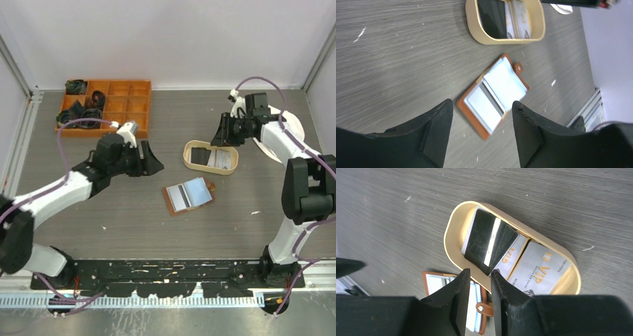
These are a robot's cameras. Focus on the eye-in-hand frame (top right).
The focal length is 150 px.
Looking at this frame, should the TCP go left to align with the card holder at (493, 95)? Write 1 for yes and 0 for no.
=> 0
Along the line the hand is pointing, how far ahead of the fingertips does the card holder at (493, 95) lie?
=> About 96mm
